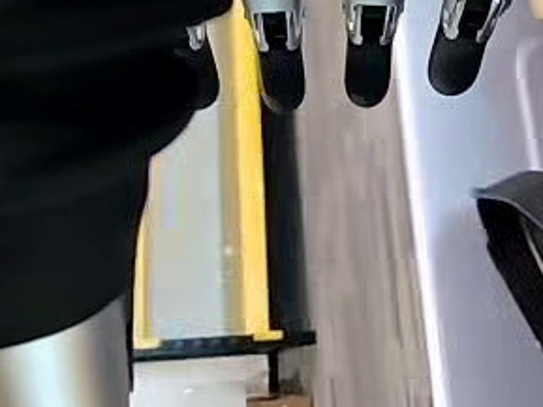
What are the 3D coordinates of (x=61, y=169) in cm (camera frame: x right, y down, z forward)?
(-2.0, -0.3, 5.9)

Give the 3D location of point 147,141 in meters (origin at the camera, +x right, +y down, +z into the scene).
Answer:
(-0.013, -0.007, 0.065)

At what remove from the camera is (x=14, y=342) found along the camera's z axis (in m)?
0.07

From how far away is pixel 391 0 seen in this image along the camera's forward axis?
147 mm

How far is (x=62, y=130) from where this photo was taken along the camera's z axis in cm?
5.8

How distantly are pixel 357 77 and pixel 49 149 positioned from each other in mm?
130

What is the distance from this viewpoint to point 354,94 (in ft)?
0.59

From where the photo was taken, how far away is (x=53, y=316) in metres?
0.07

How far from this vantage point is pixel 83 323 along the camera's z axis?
0.07 metres

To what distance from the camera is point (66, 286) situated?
0.225 ft

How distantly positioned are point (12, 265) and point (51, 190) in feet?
0.03

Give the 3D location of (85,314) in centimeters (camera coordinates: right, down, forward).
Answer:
(-2.2, 1.3, 7.3)

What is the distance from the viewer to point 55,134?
0.189 ft

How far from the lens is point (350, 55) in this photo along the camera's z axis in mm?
169
